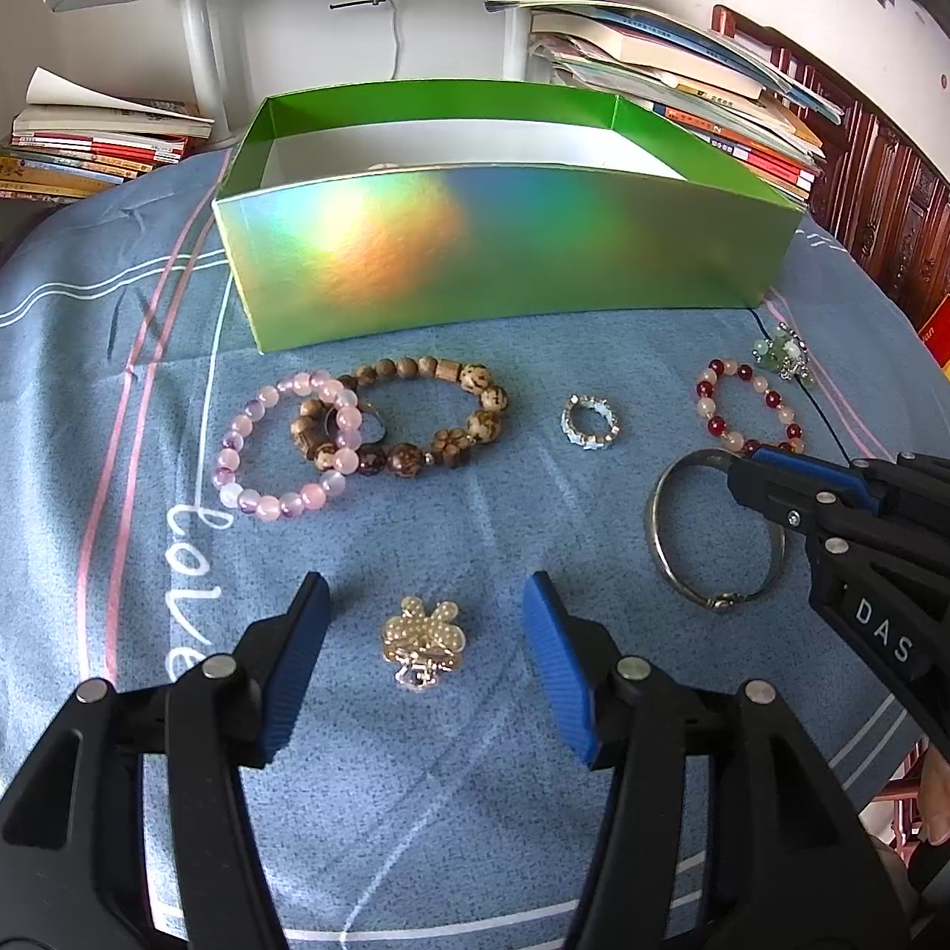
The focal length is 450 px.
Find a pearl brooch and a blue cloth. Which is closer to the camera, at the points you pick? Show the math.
Pearl brooch: pixel (423, 639), depth ≈ 11.0 cm
Blue cloth: pixel (58, 441), depth ≈ 15.4 cm
Comparison: 11.0 < 15.4
Closer: pearl brooch
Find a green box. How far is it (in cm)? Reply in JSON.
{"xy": [498, 250], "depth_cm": 15.6}
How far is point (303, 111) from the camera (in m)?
0.233
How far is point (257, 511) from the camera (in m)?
0.136
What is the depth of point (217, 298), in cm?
20.3
